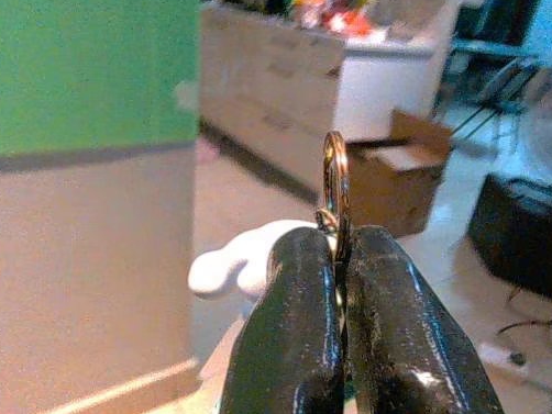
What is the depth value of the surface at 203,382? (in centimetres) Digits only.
106.5
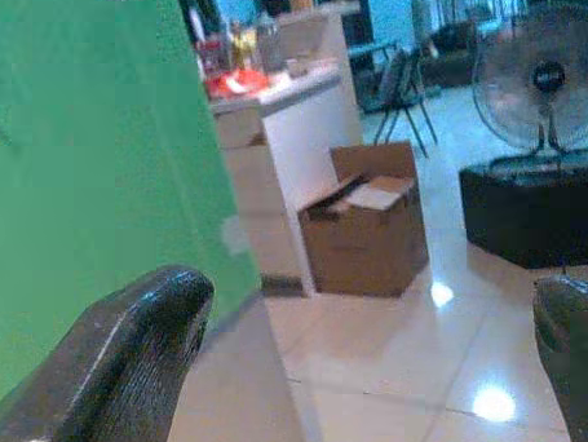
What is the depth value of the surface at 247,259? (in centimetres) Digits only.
62.0
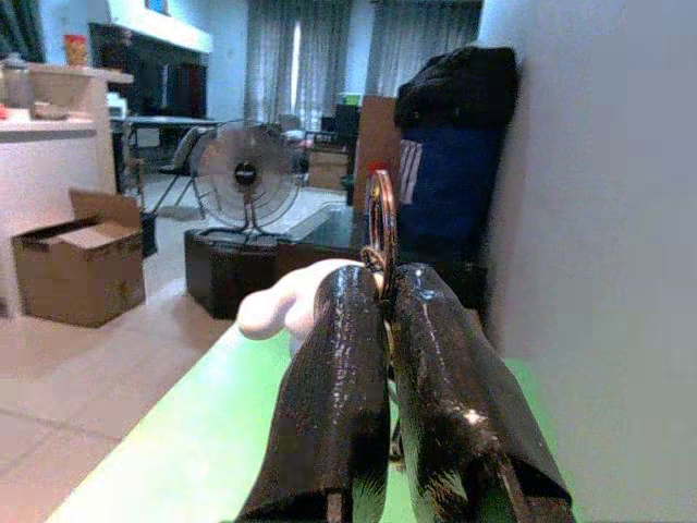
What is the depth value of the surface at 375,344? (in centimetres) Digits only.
7.0
